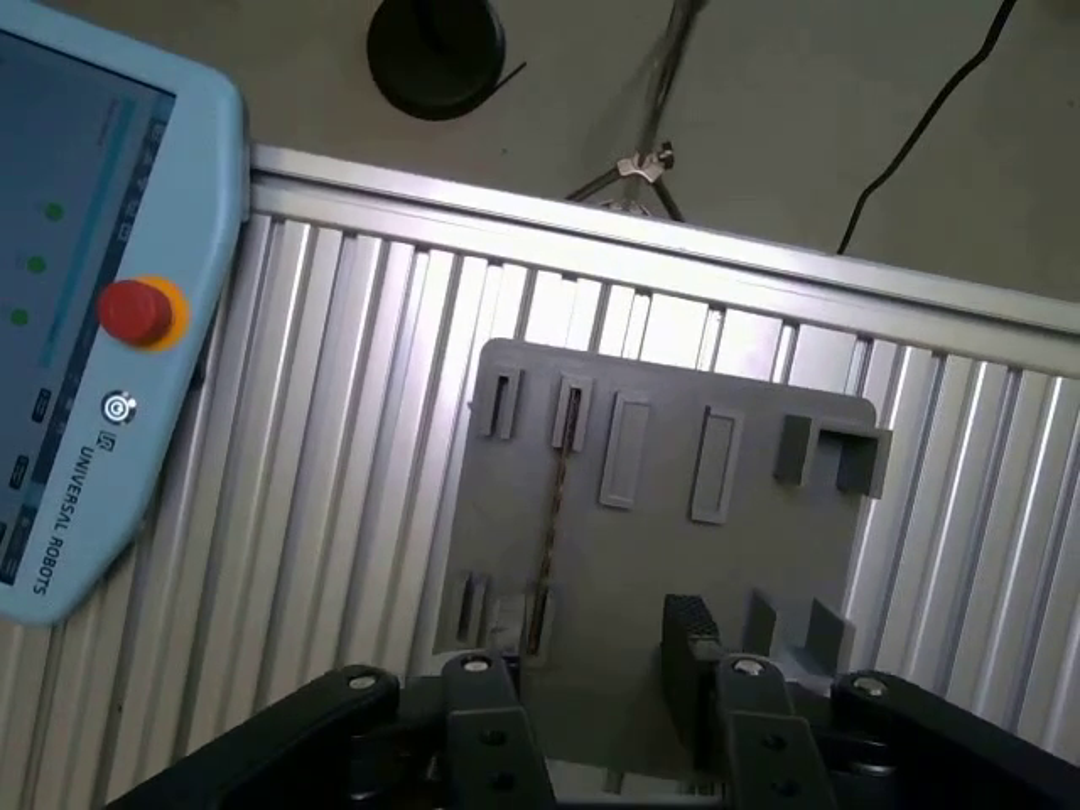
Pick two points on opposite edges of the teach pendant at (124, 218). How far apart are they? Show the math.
Actual size ≈ 25.2 cm
Endpoints: (124, 36), (124, 549)
Apparent size = 549 − 36 = 513 px
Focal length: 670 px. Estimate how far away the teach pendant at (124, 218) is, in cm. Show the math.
Distance = focal length × actual size ÷ apparent size = 670 × 25.2 ÷ 513 = 32.9 cm
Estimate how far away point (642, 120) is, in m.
1.13
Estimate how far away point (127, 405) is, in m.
0.32
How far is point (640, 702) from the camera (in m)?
0.35
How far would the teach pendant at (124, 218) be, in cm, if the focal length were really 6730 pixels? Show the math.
Distance = focal length × actual size ÷ apparent size = 6730 × 25.2 ÷ 513 = 330.6 cm
